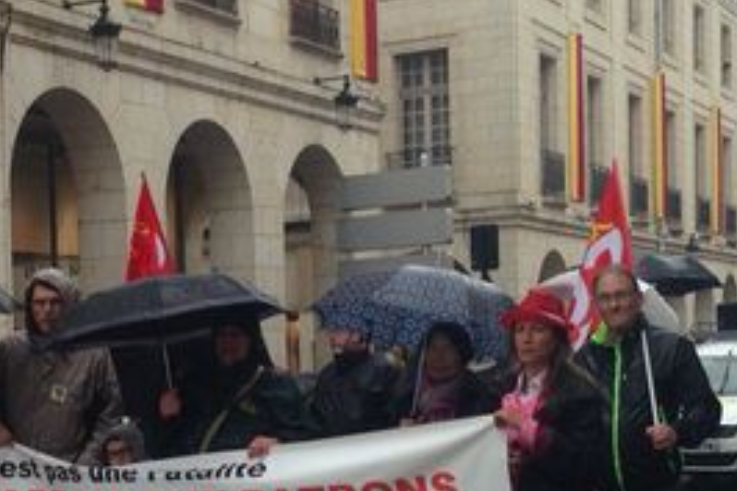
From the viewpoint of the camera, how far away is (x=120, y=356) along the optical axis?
24.3 feet

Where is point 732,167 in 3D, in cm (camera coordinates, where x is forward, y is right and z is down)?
(4807, 1055, -223)

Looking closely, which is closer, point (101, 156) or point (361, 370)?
point (361, 370)

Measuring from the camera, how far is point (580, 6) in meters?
35.2

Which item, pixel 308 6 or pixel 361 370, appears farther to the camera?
pixel 308 6

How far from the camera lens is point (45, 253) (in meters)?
20.9

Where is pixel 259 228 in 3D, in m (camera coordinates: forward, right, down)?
(21.20, -1.45, -0.22)

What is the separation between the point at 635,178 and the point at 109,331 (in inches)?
1313

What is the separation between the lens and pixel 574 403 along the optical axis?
5598mm

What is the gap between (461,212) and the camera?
31556mm

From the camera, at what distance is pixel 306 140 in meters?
22.4

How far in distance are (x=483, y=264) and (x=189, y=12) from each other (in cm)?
478

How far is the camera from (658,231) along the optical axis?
39960 millimetres

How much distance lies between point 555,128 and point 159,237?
2386 cm

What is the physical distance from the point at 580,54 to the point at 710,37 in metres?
12.3

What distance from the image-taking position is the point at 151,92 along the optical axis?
1902 centimetres

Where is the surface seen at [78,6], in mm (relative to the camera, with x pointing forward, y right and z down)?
(17702, -3221, -2661)

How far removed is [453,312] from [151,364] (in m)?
1.76

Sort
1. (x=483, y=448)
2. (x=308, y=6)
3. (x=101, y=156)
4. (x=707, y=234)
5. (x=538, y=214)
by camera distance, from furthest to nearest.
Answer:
1. (x=707, y=234)
2. (x=538, y=214)
3. (x=308, y=6)
4. (x=101, y=156)
5. (x=483, y=448)

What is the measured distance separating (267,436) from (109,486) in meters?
0.70

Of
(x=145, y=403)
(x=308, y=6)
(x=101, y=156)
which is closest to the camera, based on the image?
(x=145, y=403)

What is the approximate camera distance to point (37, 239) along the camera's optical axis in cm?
2081
